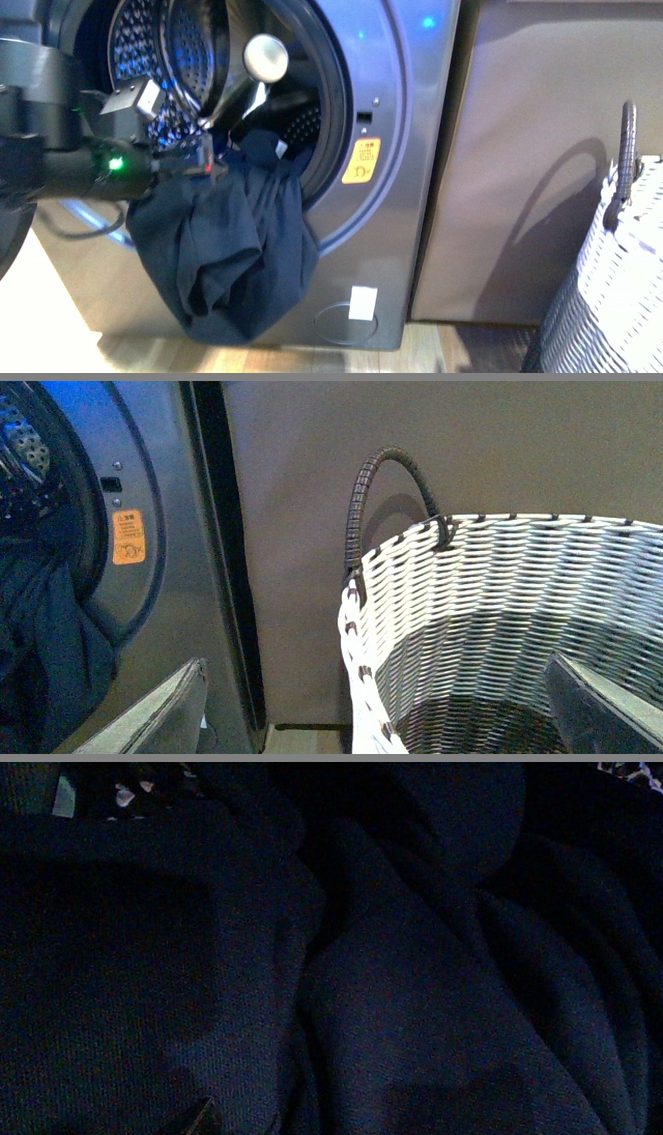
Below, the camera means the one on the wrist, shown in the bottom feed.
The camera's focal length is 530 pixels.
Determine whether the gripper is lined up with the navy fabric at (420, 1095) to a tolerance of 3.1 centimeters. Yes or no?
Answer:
yes
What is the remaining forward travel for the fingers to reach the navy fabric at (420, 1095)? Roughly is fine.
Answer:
3 centimeters
